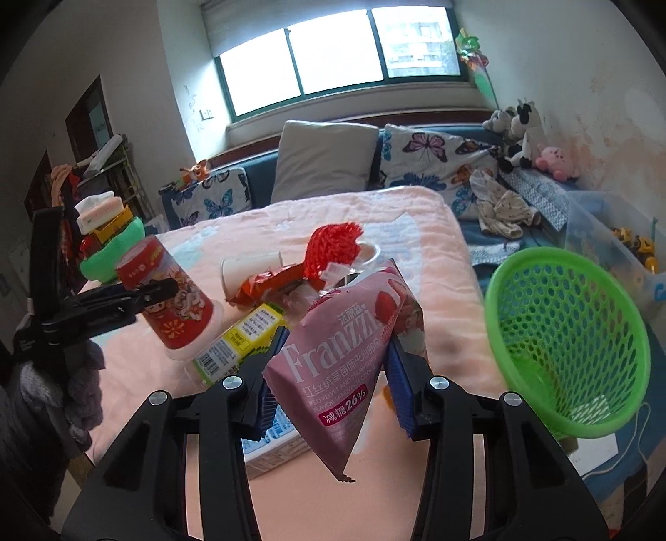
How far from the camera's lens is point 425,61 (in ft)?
4.771

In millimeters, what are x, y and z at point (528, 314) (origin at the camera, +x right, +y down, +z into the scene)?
(311, 75, 323)

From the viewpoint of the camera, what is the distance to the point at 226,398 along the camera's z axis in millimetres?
65

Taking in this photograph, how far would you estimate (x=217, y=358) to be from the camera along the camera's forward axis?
0.686ft

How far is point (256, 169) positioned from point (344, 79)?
1141 millimetres

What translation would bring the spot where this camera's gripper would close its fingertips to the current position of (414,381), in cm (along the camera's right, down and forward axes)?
(2.6, 0.2, -5.1)

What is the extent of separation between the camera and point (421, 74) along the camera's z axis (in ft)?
5.017

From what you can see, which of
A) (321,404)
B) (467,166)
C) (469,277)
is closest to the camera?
(321,404)

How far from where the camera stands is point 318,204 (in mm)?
598

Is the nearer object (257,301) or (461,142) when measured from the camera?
(257,301)

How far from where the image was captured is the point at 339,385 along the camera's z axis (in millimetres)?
82

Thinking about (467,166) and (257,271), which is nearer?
(257,271)

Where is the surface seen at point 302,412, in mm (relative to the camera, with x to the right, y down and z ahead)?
(-10, 46, 72)

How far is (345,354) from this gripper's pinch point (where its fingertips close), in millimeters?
41

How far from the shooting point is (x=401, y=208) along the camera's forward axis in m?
0.489

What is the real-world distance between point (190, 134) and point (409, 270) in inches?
70.66

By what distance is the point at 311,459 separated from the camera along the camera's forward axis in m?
0.168

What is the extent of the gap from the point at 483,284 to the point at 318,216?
51.3 cm

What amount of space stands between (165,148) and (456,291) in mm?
1994

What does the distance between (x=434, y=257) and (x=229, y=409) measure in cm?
33.3

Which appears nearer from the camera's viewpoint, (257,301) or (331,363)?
(331,363)

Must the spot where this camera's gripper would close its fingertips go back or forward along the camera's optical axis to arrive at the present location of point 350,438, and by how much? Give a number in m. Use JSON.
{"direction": "back", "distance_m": 0.049}

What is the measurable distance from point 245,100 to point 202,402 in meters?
2.437

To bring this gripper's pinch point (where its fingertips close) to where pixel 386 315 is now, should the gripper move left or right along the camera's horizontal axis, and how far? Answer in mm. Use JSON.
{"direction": "right", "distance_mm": 21}

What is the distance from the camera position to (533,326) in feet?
1.096

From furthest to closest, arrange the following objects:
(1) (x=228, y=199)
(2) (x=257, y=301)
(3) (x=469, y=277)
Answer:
(1) (x=228, y=199)
(3) (x=469, y=277)
(2) (x=257, y=301)

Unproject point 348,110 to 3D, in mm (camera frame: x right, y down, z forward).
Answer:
(103, -1195, 1675)
